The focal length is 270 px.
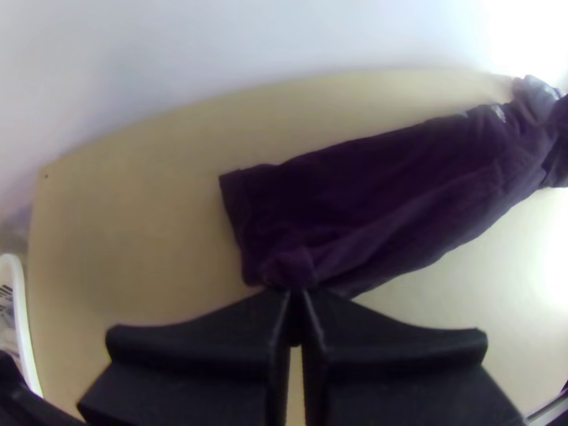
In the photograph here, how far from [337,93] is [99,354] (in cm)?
46.2

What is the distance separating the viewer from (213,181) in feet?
0.99

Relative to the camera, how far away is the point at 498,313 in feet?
0.76

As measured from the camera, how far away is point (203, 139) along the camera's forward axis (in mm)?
333

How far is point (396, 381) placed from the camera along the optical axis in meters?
0.04

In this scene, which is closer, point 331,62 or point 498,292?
point 498,292

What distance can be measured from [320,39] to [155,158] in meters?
0.37

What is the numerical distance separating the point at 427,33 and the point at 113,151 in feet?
2.26

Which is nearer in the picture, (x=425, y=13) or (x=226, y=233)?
(x=226, y=233)

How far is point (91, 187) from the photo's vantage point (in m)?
0.30

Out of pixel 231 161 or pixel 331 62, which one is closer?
pixel 231 161

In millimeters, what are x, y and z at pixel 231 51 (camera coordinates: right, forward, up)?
(-94, 410, 281)

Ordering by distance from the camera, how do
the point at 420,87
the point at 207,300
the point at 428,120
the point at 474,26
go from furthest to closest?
the point at 474,26 → the point at 420,87 → the point at 428,120 → the point at 207,300

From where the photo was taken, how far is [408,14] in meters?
0.42

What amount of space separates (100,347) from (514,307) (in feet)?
1.58

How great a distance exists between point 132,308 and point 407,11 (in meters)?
0.69

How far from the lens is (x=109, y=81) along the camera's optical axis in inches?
14.11

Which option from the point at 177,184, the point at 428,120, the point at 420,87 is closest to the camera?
the point at 177,184

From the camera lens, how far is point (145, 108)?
0.44 m

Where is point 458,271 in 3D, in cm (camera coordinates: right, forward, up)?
(19.7, 25.7, -6.6)

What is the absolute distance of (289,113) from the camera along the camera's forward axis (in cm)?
35.6

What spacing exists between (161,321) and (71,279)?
0.446 feet

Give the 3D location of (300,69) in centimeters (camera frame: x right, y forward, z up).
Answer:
(3.0, 49.4, 28.8)
